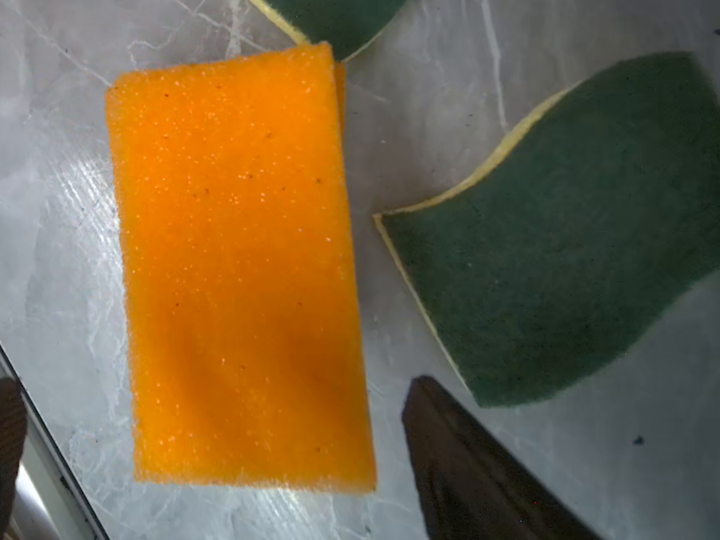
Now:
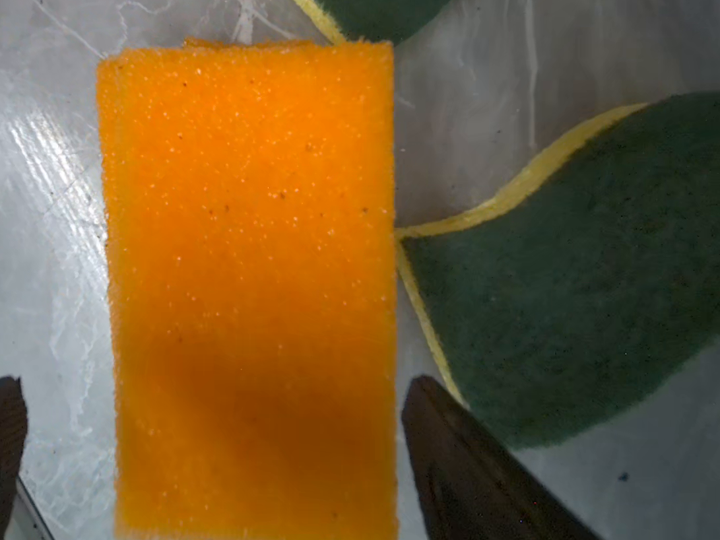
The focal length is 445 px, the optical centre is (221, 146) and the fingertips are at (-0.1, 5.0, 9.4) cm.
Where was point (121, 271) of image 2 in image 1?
[127, 251]
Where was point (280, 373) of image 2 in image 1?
[261, 327]
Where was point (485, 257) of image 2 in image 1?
[456, 225]
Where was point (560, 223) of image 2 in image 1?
[524, 188]
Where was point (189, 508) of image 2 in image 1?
[194, 450]
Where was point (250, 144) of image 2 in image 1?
[222, 137]
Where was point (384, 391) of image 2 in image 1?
[350, 334]
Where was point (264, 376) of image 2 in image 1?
[247, 330]
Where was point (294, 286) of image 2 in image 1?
[266, 251]
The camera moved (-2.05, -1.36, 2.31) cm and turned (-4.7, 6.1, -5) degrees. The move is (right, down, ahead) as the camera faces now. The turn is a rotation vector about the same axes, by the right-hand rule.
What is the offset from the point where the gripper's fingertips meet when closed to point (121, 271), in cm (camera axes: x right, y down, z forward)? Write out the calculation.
In image 1: (127, 251)
Lens distortion: small
With the camera's turn undone = (127, 251) rotated by (4.7, -6.1, 5) degrees = (71, 205)
Shift in y = 205 − 271 = -66 px
Pixels from centre = 205 − 146 = 59 px
Depth = (focal length × move down − pixels from centre × move ahead) ÷ shift = (445 × (-1.36) − 59 × 2.31) ÷ (-66) = (-605.2 − 136.29) ÷ (-66) = -741.49 ÷ (-66) = 11.2 cm
Right of the camera ≈ -2.5 cm
Down from the camera ≈ 2.9 cm
From the fingertips = (right, down, depth) − fingertips = (-2.5, 2.9, 11.2) − (-0.1, 5.0, 9.4) = (-2.4, -2.1, 1.8) cm
Between the fingers? no
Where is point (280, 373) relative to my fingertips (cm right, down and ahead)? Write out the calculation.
In image 1: (261, 327)
Lens distortion: small
With the camera's turn undone = (261, 327) rotated by (4.7, -6.1, 5) degrees = (199, 286)
Shift in y = 286 − 373 = -87 px
Pixels from centre = 286 − 146 = 140 px
Depth = (focal length × move down − pixels from centre × move ahead) ÷ shift = (445 × (-1.36) − 140 × 2.31) ÷ (-87) = (-605.2 − 323.4) ÷ (-87) = -928.6 ÷ (-87) = 10.7 cm
Right of the camera ≈ 1.4 cm
Down from the camera ≈ 5.1 cm
From the fingertips = (right, down, depth) − fingertips = (1.4, 5.1, 10.7) − (-0.1, 5.0, 9.4) = (1.5, 0.1, 1.3) cm
Between the fingers? maybe
